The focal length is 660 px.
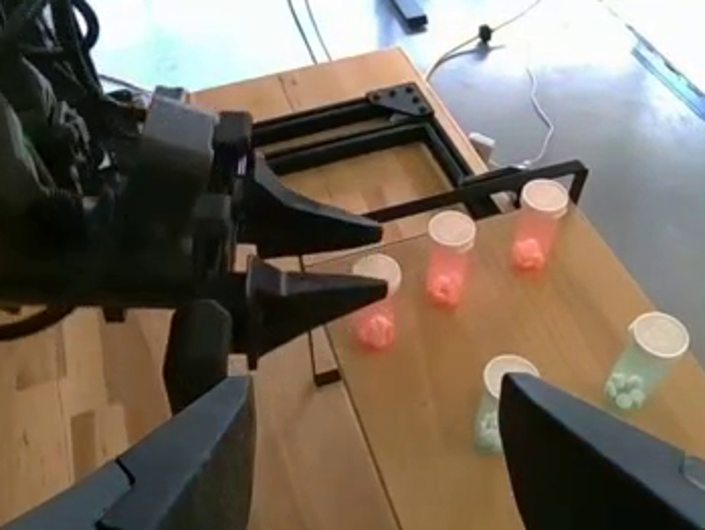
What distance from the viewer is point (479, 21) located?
252.7 cm

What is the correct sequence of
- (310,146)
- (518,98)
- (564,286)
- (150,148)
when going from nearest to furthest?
1. (150,148)
2. (564,286)
3. (310,146)
4. (518,98)

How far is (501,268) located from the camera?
435 mm

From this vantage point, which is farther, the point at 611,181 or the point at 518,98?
the point at 518,98

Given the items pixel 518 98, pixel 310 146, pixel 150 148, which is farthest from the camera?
pixel 518 98

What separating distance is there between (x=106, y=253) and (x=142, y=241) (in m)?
0.02

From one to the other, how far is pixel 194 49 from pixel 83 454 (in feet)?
7.21

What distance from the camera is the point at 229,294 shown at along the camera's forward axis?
30.2 centimetres

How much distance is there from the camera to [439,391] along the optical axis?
376mm

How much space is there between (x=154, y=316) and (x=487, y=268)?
0.32 meters

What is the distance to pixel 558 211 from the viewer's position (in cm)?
38.7

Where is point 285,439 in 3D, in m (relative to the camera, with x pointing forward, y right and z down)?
(0.517, -0.053, 0.140)

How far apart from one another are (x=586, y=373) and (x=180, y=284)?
23.6 cm

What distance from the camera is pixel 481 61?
2.36 meters

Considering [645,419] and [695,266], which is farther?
[695,266]

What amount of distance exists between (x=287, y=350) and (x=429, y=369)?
0.693 feet

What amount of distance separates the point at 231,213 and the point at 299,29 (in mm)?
2378

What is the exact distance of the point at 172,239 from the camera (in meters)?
0.31

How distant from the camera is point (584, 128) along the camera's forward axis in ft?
6.93

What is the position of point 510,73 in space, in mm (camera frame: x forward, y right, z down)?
(2314, 544, -659)

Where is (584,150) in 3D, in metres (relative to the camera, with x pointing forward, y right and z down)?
(2.050, 0.712, -0.349)

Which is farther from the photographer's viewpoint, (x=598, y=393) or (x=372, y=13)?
(x=372, y=13)

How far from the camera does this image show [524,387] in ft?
0.33
